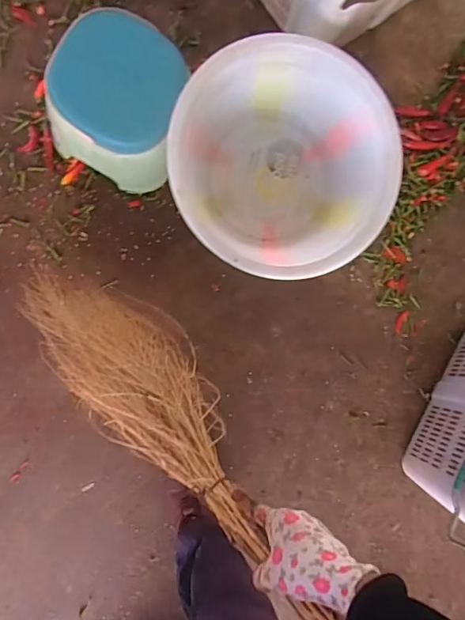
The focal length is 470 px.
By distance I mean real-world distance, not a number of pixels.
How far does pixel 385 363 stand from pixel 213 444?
1.934 ft

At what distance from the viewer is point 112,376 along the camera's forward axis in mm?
669

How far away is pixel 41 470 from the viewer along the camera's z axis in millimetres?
933

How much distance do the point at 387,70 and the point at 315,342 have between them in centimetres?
63.9

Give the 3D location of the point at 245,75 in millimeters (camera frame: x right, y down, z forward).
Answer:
(25, -441, 887)

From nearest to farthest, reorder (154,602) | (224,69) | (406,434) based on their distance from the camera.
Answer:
(224,69)
(154,602)
(406,434)

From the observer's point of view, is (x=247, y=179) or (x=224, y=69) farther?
(x=247, y=179)

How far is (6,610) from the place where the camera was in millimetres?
911

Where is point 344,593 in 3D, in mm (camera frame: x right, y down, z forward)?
(94, 237, 395)

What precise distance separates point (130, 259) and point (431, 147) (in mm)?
705

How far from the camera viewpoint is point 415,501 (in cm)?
105.7

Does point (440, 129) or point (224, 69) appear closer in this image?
point (224, 69)

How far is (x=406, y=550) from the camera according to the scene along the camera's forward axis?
1.049m

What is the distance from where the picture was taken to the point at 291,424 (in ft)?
3.328

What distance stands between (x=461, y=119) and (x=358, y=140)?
0.296m

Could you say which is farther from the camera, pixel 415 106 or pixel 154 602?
pixel 415 106

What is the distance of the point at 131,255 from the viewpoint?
0.982 meters

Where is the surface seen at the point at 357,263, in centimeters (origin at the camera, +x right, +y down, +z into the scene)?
(27.9, -10.3, 105.0)

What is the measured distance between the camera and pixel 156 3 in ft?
3.290

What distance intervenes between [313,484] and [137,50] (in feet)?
2.995

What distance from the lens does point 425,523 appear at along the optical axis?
3.469 feet

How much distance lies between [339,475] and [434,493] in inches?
7.83

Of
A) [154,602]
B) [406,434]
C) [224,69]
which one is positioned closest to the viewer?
[224,69]
